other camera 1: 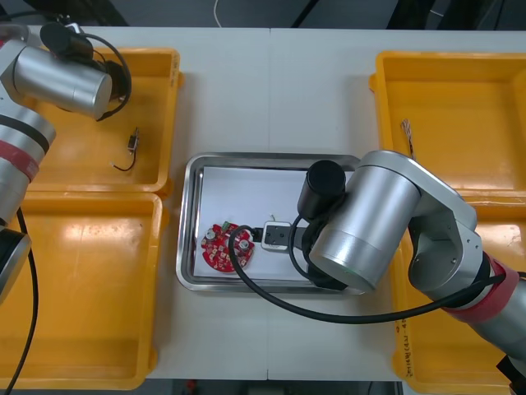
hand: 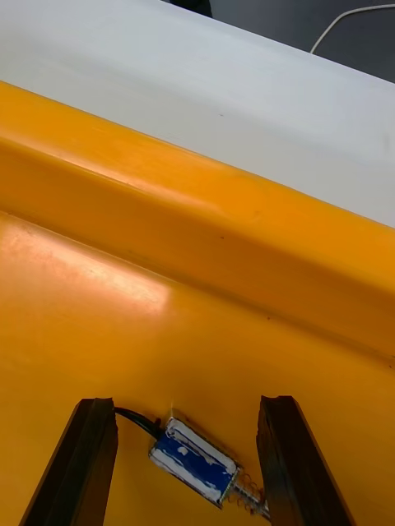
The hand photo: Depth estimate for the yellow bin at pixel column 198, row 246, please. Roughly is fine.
0.09 metres
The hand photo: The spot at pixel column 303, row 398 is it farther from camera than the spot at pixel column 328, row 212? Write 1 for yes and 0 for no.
1
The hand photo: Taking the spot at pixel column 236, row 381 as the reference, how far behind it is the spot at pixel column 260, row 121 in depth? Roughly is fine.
0.03 metres
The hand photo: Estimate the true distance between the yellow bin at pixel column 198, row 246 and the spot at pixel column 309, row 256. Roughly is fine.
0.03 metres
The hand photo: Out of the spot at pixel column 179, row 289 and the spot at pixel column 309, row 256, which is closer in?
the spot at pixel column 309, row 256
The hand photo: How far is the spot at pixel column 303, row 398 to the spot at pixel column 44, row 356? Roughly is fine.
0.10 metres
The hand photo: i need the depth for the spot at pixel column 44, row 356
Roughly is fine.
0.13 metres
